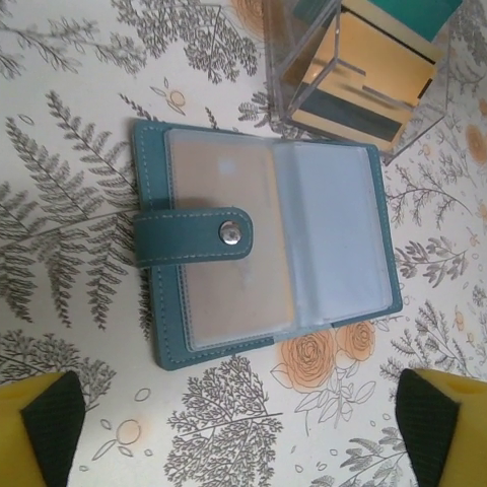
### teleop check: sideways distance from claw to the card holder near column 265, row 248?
1.4 centimeters right.

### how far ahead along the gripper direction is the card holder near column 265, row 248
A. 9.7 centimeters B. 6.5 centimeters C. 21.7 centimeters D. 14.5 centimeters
A.

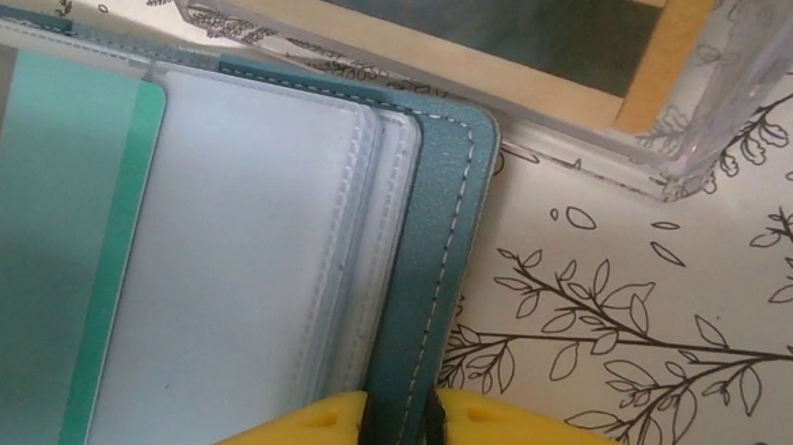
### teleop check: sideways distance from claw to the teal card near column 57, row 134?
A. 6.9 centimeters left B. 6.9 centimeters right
A.

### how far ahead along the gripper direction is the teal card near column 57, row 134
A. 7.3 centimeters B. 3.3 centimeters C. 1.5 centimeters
B.

